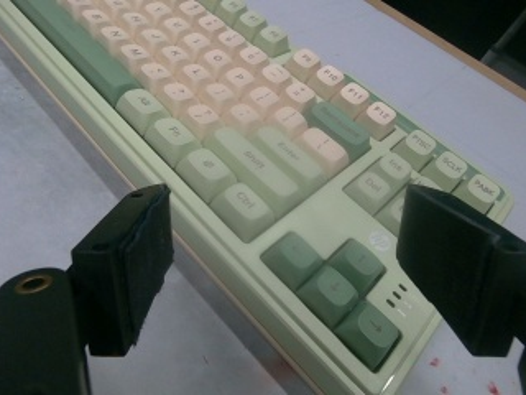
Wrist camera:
In 'from the camera, the Ctrl key at pixel <237, 204> is on the ___ of the green spacebar', which option is incorrect, right or left?
Left.
Suppose the green spacebar gets carried past the Ctrl key at pixel <237, 204> to its far side. Would it go left or right across the image?
Right.
